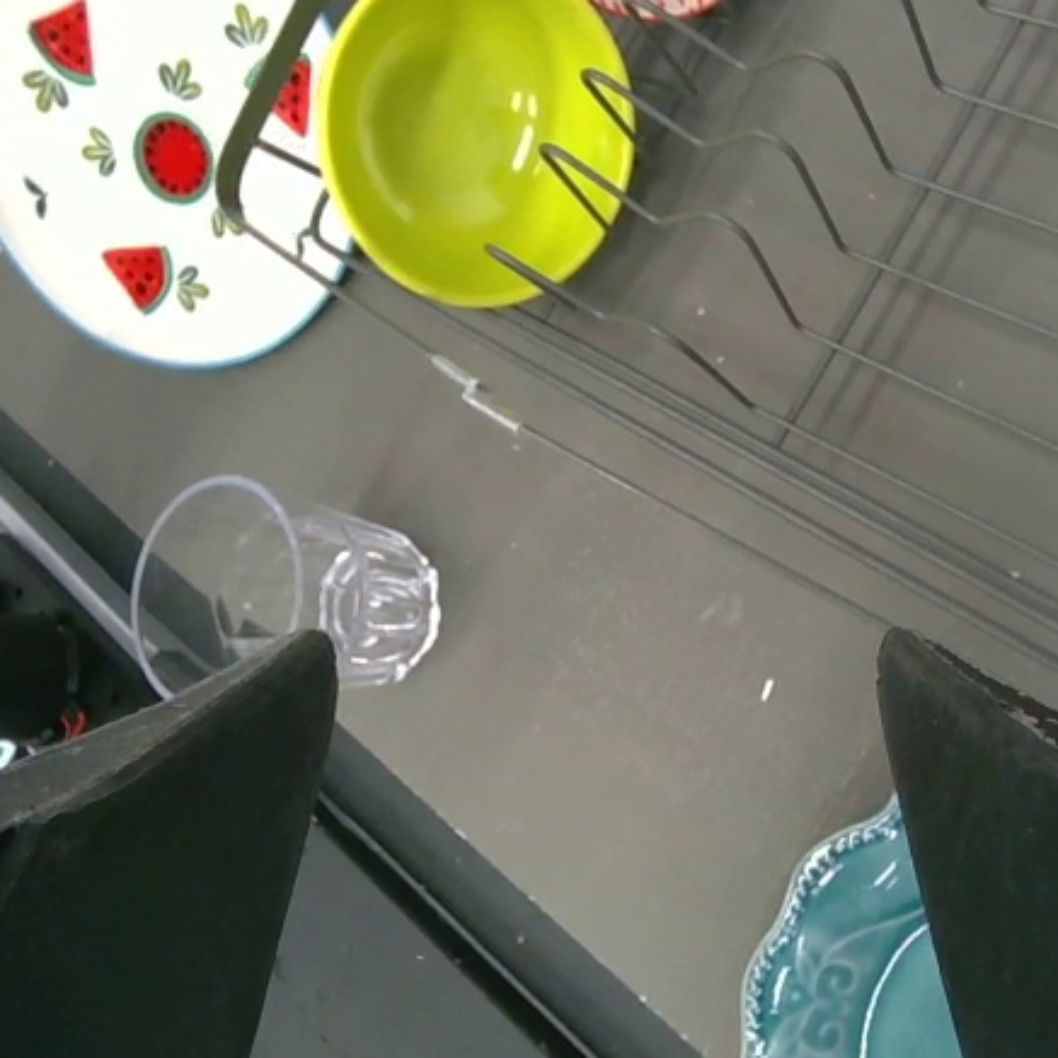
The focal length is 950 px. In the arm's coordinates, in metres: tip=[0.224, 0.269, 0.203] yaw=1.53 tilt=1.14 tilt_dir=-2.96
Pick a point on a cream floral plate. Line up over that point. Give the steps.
Cream floral plate: pixel (105, 71)
Spot straight below the gripper: (857, 692)
Error right in the picture ≈ -0.313 m
Error up in the picture ≈ 0.280 m
Picture right, in the arm's axes = (cos(yaw), sin(yaw)) = (cos(1.53), sin(1.53)) = (0.041, 0.999)
Picture up, in the arm's axes = (-sin(yaw), cos(yaw)) = (-0.999, 0.041)
Move = error right × picture right + error up × picture up = -0.313 × (0.041, 0.999) + 0.280 × (-0.999, 0.041) = (-0.293, -0.301) m
Goal = tip + move = (0.224, 0.269) + (-0.293, -0.301) = (-0.069, -0.032) m
Length of the move = √((-0.293)² + (-0.301)²) = 0.420 m
Lined up to begin with (within 0.02 m)? 0.420 ≥ 0.02, so no
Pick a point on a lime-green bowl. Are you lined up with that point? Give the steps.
Lime-green bowl: pixel (461, 54)
Spot straight below the gripper: (857, 692)
Error right in the picture ≈ -0.104 m
Error up in the picture ≈ 0.211 m
Picture right, in the arm's axes = (cos(yaw), sin(yaw)) = (cos(1.53), sin(1.53)) = (0.041, 0.999)
Picture up, in the arm's axes = (-sin(yaw), cos(yaw)) = (-0.999, 0.041)
Move = error right × picture right + error up × picture up = -0.104 × (0.041, 0.999) + 0.211 × (-0.999, 0.041) = (-0.215, -0.095) m
Goal = tip + move = (0.224, 0.269) + (-0.215, -0.095) = (0.009, 0.174) m
Length of the move = √((-0.215)² + (-0.095)²) = 0.235 m
Lined up (within 0.02 m)? 0.235 ≥ 0.02, so no
